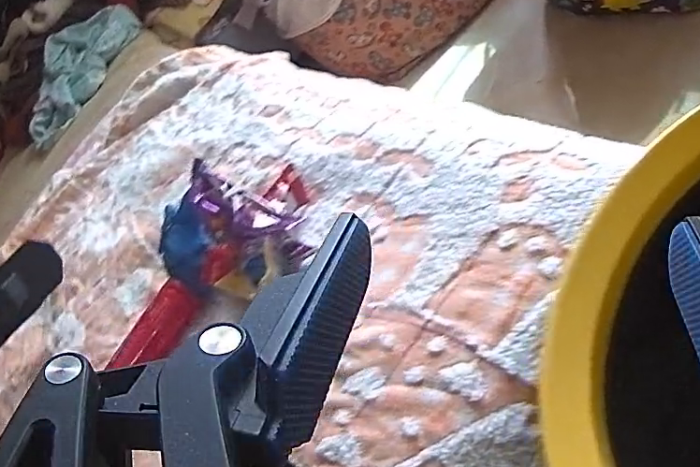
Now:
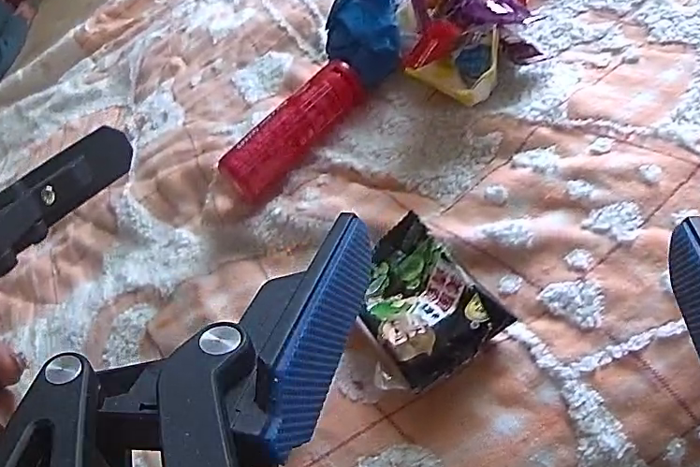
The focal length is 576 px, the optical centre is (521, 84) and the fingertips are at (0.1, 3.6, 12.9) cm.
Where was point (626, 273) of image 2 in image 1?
[374, 424]
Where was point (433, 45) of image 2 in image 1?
[217, 265]
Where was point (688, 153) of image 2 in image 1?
[415, 318]
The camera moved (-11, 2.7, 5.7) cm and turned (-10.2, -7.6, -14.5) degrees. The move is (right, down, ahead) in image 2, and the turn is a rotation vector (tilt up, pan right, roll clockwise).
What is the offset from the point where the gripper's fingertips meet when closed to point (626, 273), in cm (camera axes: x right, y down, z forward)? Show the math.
Match in image 1: (374, 424)
Lens distortion: too large to triangulate
Depth by eye ≈ 21.0 cm
Right of the camera ≈ 4.0 cm
Down from the camera ≈ 7.3 cm
Offset = (right, down, depth) − fingertips = (4.0, 7.3, 21.0) − (0.1, 3.6, 12.9) = (3.9, 3.7, 8.1) cm
Would the fingertips close on that exact spot? no
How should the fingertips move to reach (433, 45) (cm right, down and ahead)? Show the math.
Match in image 1: (217, 265)
Lens distortion: too large to triangulate
Depth by eye ≈ 26.6 cm
Right of the camera = (x − centre x) × depth / focal length = (433 − 521) × 26.6 / 576 = -4.1 cm
Down from the camera = (y − centre y) × depth / focal length = (45 − 84) × 26.6 / 576 = -1.8 cm
Offset = (right, down, depth) − fingertips = (-4.1, -1.8, 26.6) − (0.1, 3.6, 12.9) = (-4.2, -5.4, 13.7) cm
Would the fingertips close on that exact spot? no
